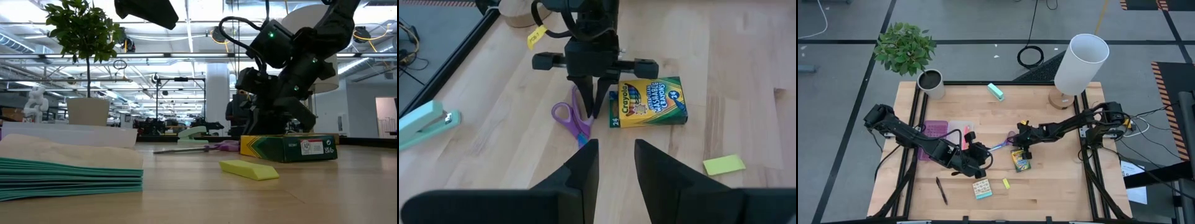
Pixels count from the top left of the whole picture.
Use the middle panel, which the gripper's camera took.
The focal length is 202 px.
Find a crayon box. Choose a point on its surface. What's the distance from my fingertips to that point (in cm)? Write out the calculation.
Where the fingertips would meet: at (617, 149), depth ~ 11.0 cm
Crayon box: at (648, 103), depth ~ 30.2 cm
Forward = object depth - fingertip depth = 30.2 - 11.0 = 19.2 cm
Right of the fingertips ~ 6.4 cm
Down from the fingertips ~ -3.4 cm
Straight-line distance = sqrt(forward**2 + right**2 + down**2) = sqrt(19.2**2 + 6.4**2 + (-3.4)**2) = 20.5 cm
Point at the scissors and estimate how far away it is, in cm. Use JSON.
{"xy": [570, 118], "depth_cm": 33.5}
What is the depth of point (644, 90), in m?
0.313
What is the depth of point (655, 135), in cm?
30.2
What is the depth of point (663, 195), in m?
0.070
